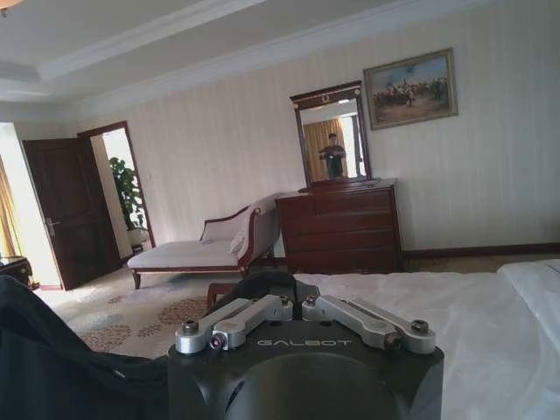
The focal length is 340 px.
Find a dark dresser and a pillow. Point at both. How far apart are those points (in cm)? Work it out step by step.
Dark dresser: pixel (339, 229), depth ≈ 332.3 cm
Pillow: pixel (238, 240), depth ≈ 357.3 cm
Gap in the image plane ≈ 100.9 cm
Depth gap = 357.3 - 332.3 = 25.0 cm
Straight-line distance = √(gap in the image plane² + depth gap²) = √(100.9² + 25.0²) = 104.0 cm
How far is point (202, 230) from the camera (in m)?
4.42
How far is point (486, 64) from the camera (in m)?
3.01
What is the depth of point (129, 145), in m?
4.54
